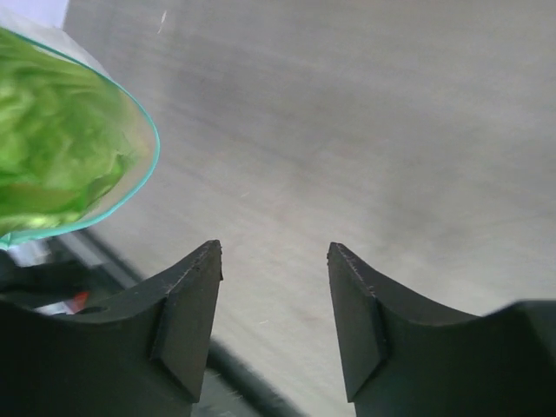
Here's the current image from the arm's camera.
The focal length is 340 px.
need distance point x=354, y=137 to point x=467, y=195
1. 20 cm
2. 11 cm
2.
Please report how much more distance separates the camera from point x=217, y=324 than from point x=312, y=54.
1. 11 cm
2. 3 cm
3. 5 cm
3.
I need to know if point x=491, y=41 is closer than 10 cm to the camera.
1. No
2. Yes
1.
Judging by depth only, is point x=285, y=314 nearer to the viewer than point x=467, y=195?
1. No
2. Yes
1.
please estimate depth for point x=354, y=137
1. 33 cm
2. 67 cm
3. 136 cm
1.
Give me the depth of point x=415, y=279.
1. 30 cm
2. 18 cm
1.
